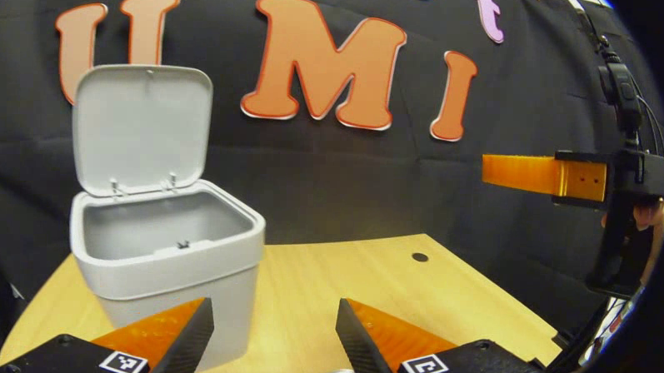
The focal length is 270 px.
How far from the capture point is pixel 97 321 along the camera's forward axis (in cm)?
31.0

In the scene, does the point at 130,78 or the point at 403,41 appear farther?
the point at 403,41

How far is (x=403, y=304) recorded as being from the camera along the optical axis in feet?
1.827

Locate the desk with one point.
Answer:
[323,290]

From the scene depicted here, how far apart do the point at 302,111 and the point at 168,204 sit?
0.362 metres

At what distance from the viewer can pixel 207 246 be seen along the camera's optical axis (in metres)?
0.232

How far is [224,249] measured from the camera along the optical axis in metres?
0.245

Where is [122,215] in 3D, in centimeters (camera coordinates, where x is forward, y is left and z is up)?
(31.0, 31.3, -5.4)

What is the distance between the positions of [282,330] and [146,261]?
35.0cm

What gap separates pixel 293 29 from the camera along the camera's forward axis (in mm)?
470

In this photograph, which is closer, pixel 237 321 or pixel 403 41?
pixel 237 321

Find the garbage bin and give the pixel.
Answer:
[166, 253]

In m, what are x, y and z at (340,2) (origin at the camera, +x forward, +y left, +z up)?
(0.480, -0.049, 0.474)

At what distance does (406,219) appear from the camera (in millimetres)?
871

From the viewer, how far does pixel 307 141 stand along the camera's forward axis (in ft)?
2.003

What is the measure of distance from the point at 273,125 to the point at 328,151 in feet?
0.509

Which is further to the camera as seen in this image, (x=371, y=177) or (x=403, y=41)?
(x=371, y=177)

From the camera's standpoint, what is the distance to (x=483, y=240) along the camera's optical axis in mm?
1060

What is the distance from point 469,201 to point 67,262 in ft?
4.349
